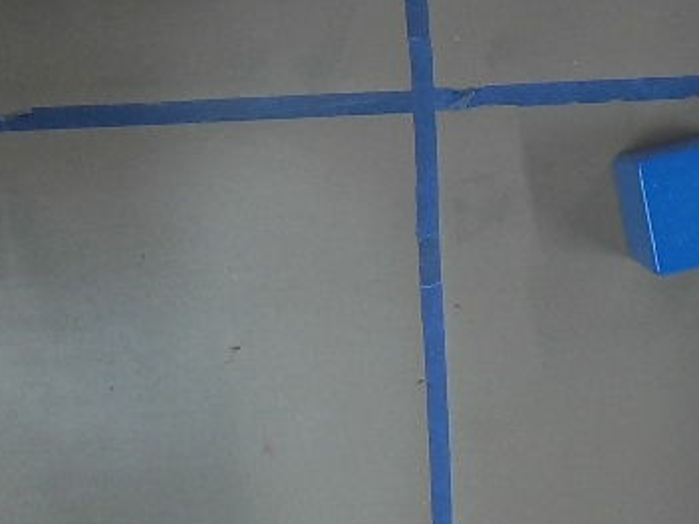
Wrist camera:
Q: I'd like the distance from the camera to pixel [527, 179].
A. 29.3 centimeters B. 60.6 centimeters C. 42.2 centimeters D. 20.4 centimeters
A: C
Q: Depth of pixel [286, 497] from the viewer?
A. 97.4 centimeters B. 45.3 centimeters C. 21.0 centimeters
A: B
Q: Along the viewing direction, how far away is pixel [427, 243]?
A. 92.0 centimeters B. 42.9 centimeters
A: B
